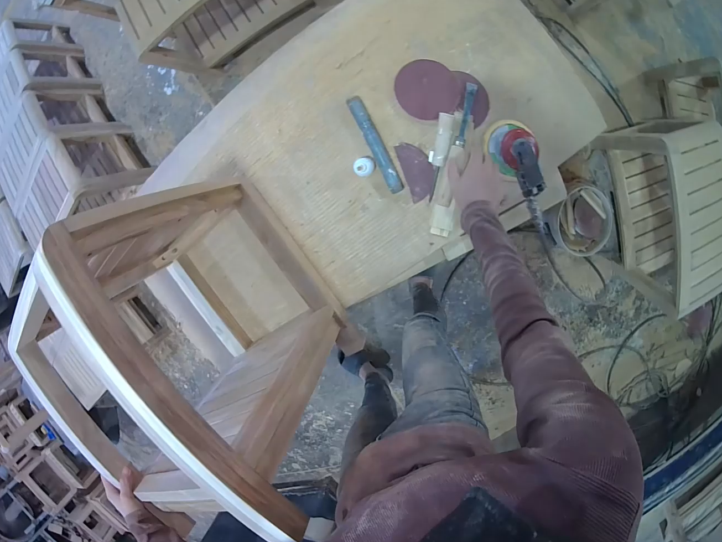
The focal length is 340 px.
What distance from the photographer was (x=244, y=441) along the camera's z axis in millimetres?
338

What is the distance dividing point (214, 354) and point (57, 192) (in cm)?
77.5

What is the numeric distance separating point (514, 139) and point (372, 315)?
2.807 ft

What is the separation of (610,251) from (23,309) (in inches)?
61.41

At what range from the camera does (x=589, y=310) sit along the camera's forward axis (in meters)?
1.112

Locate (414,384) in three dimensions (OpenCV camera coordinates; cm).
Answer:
(10.3, 20.9, 60.6)

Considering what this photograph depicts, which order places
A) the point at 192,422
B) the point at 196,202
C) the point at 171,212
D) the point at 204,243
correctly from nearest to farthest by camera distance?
the point at 192,422
the point at 171,212
the point at 196,202
the point at 204,243

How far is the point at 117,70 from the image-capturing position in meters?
1.027

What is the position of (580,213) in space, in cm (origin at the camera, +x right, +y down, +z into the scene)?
(65.2, -16.2, 84.0)

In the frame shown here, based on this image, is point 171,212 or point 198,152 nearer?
point 171,212

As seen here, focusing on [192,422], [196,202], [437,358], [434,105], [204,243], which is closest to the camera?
[192,422]

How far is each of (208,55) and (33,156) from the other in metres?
0.733

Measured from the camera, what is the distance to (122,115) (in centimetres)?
109.1

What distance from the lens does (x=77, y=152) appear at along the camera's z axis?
1024 millimetres

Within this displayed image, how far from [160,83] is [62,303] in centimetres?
124.3

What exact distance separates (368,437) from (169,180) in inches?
29.13

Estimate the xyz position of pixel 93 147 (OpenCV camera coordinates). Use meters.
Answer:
(-1.106, -0.531, 1.038)

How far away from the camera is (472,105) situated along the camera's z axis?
563 mm

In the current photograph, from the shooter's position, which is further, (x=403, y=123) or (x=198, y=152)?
(x=198, y=152)

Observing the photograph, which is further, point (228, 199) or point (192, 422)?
point (228, 199)

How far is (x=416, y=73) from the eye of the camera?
1.817 feet

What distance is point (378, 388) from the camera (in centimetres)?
103.6

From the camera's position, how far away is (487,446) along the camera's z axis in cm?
42.3
